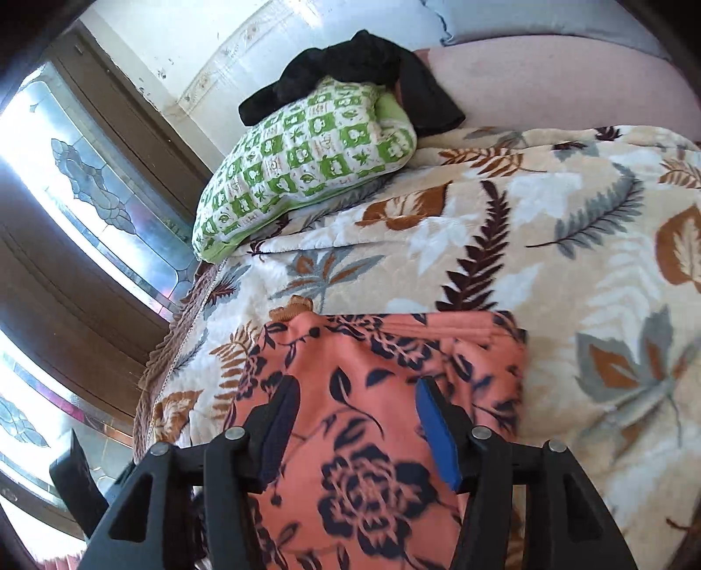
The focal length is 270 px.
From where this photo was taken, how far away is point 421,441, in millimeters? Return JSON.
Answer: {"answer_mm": 134}
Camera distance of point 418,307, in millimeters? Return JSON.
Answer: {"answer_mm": 259}
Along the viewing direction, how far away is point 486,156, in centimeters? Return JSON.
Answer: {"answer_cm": 34.3}
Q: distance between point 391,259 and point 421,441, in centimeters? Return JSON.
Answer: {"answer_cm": 22.5}
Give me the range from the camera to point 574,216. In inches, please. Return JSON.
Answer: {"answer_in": 8.4}
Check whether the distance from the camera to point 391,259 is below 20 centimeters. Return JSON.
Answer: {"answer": false}
